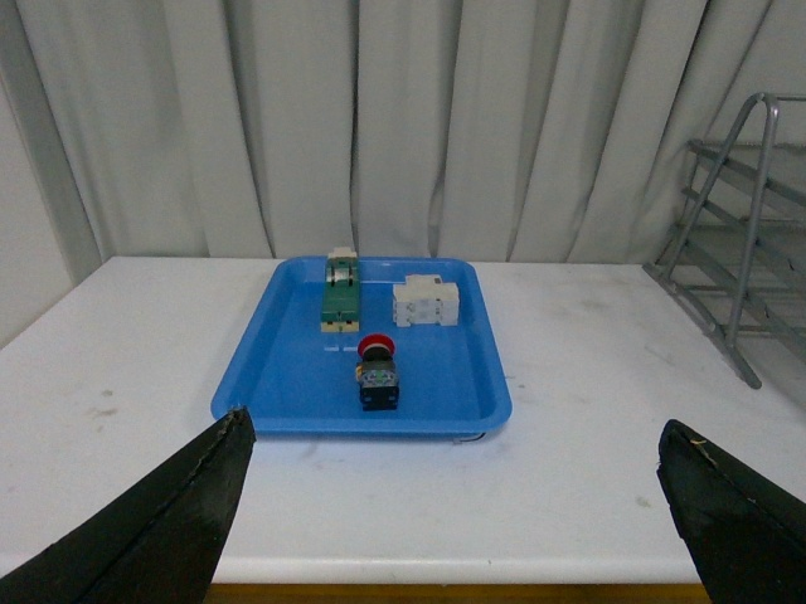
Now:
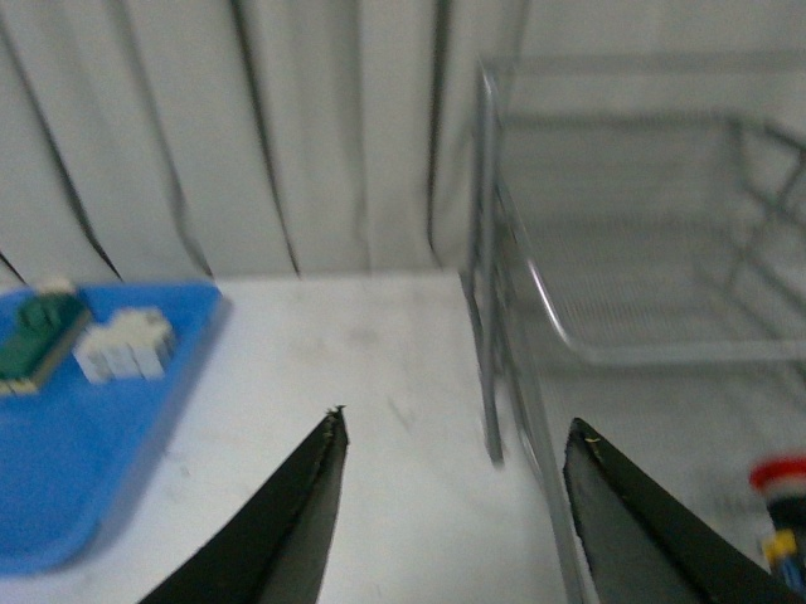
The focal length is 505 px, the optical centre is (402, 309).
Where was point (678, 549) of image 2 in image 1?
on the gripper
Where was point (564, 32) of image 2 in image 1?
[583, 68]
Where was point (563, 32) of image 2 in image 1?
[582, 67]
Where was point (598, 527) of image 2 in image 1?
on the gripper
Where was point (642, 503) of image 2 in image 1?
on the gripper
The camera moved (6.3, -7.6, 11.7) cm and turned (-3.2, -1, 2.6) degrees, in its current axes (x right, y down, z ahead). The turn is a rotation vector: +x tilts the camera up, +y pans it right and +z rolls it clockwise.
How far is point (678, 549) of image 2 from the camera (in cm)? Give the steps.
Match in image 1: it moves with the camera, so can't triangulate
Estimated depth ~ 6.7 cm
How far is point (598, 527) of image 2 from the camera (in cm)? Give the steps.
Match in image 1: it moves with the camera, so can't triangulate
Estimated depth ~ 8.4 cm
